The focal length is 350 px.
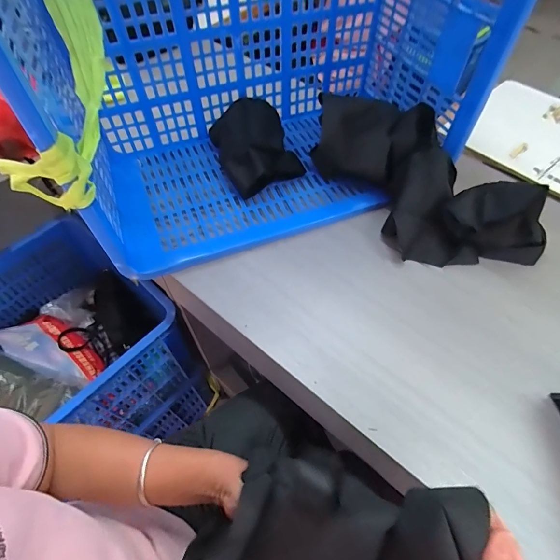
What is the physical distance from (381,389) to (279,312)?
0.597 ft

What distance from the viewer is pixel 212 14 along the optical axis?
57.7 centimetres

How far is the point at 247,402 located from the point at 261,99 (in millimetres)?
581

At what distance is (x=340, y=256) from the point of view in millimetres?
579

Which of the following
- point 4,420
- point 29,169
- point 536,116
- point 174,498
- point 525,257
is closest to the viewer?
point 4,420

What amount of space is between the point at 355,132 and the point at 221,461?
0.513 metres

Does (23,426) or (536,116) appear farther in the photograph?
(536,116)

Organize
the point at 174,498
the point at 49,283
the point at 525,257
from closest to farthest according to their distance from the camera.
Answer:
the point at 174,498 → the point at 525,257 → the point at 49,283

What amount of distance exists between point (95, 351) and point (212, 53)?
70.9cm

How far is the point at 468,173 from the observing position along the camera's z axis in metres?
0.721

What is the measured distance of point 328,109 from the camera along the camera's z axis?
0.542m

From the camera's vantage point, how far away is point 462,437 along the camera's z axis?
44.3cm

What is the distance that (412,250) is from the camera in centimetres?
57.2

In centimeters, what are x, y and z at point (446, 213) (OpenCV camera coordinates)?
(26.5, -10.5, 55.4)

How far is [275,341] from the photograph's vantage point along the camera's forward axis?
0.516m

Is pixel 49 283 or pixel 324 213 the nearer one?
pixel 324 213

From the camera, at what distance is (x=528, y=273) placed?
0.564 metres

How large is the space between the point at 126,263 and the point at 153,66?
34.7 centimetres

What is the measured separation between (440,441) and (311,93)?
27.18 inches

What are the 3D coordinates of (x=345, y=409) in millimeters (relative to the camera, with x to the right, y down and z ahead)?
(86, 168, 455)

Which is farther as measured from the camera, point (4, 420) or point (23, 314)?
point (23, 314)

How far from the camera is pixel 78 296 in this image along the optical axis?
92.9 centimetres

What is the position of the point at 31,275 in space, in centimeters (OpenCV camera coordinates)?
(-58.0, -1.0, 81.5)
